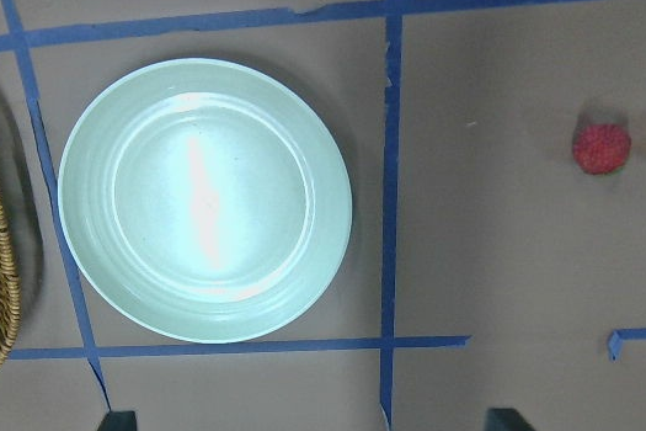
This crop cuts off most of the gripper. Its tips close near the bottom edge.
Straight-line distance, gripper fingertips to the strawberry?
~29.5 cm

